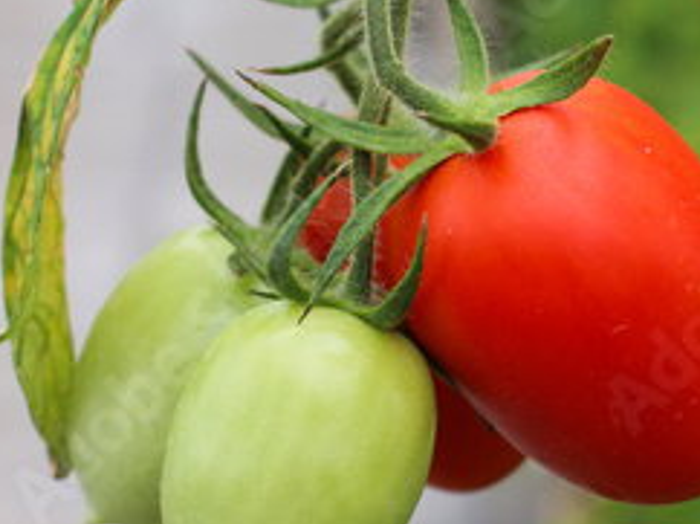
- What's the camera depth reading for the green leaf at <56, 123>? (in m)
= 0.44
- Range to the green sepal at <345, 125>? (in m)
= 0.45
- For this image, determine the depth of the red tomato at <594, 299>. (in m)
= 0.45
- Tell me the distance between the green tomato at <290, 473> and the red tomato at <594, 299>. (in m)
= 0.06
